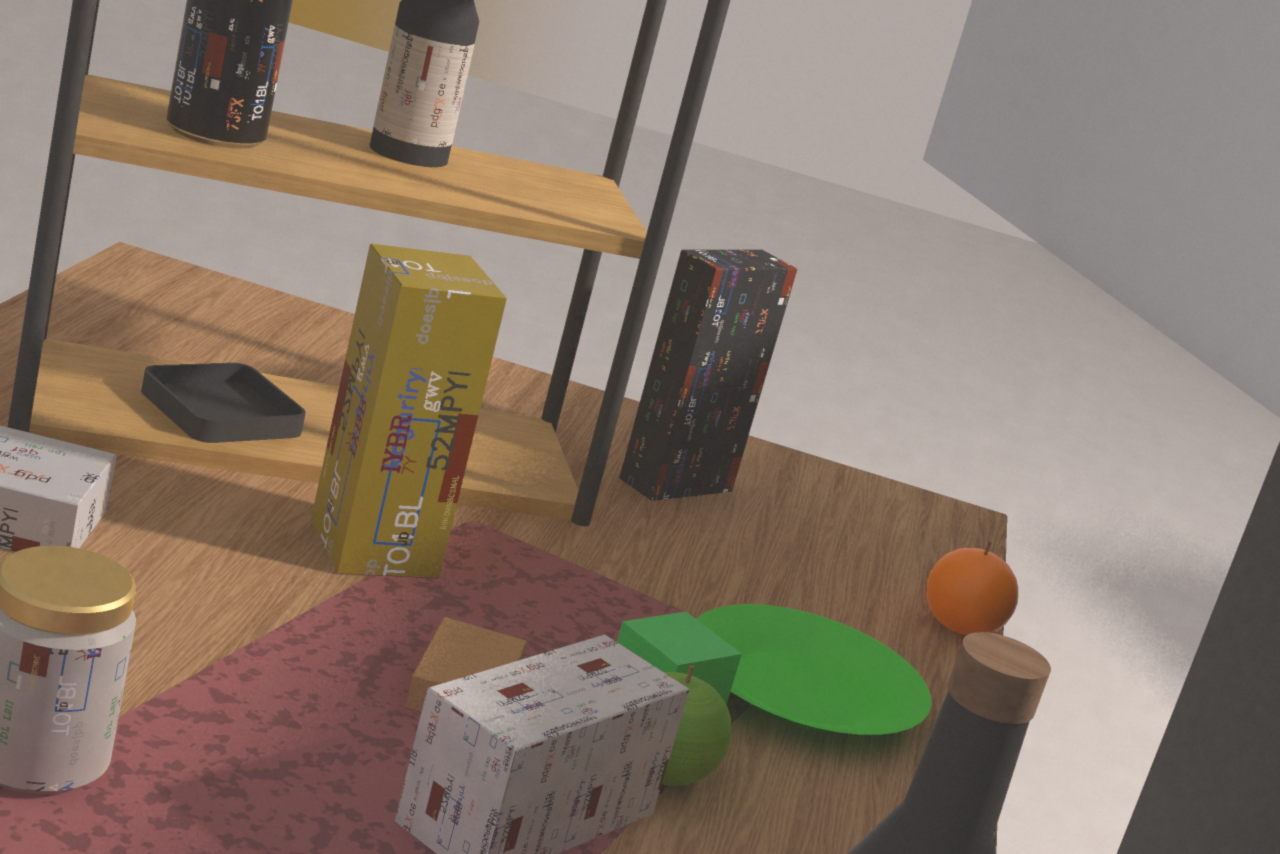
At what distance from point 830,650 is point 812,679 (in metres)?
0.040

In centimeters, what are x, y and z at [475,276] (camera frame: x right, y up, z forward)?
(-10.2, 9.3, 124.8)

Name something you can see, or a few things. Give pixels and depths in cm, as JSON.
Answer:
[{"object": "box", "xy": [406, 411], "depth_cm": 123.3}]

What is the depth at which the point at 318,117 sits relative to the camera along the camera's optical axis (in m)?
4.795

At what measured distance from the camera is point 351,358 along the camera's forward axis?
4.173 ft

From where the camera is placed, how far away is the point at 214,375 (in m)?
1.460

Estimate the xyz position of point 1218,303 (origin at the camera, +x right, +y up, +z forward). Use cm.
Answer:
(136.2, 29.1, 473.6)

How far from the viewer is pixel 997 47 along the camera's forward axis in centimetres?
584.1

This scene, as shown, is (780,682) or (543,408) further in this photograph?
(543,408)

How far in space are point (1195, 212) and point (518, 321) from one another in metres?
1.942

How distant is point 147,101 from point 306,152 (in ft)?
0.389

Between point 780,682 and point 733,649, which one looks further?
point 780,682

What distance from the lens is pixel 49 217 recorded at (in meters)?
1.267

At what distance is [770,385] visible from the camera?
3791 mm

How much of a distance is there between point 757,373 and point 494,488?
231 mm

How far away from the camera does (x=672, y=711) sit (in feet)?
3.482

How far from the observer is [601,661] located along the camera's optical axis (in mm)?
1068
